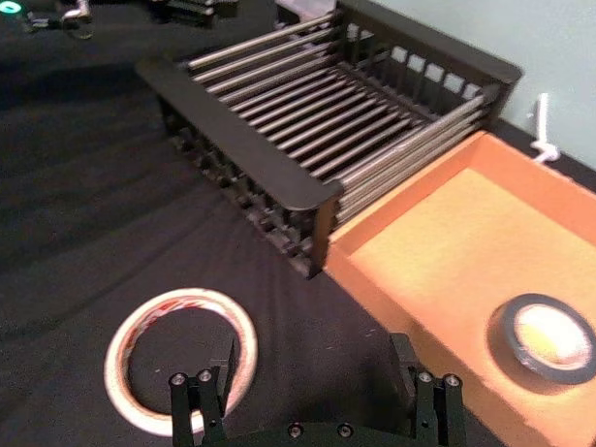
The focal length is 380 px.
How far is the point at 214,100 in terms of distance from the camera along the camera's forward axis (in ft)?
0.942

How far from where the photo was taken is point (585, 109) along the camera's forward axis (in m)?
0.371

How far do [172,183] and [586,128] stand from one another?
0.406 meters

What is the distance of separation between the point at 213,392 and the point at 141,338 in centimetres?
12.6

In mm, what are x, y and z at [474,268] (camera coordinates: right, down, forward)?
(139, 35, 298)

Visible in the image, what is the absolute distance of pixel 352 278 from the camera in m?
0.270

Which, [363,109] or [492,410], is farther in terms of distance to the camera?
[363,109]

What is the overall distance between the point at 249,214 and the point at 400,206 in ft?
0.410

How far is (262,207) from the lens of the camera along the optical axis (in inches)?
11.90

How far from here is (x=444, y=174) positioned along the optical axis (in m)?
0.340

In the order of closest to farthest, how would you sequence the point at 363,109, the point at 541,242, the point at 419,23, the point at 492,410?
the point at 492,410 < the point at 541,242 < the point at 419,23 < the point at 363,109

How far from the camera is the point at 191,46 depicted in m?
0.514

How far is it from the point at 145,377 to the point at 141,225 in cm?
12.9

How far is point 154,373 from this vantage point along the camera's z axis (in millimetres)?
237

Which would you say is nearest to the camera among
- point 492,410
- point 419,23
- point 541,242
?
point 492,410

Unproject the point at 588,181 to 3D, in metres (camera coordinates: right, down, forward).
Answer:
(0.279, -0.040, 0.362)

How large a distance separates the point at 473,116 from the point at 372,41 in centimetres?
14.9

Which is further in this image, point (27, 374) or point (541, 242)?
point (541, 242)

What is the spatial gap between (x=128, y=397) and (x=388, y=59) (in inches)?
15.09

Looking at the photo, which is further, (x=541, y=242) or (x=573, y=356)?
(x=541, y=242)

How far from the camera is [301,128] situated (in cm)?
39.5

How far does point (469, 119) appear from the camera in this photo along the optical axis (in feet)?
1.079

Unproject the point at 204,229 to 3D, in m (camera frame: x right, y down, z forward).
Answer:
(-0.077, 0.005, 0.315)
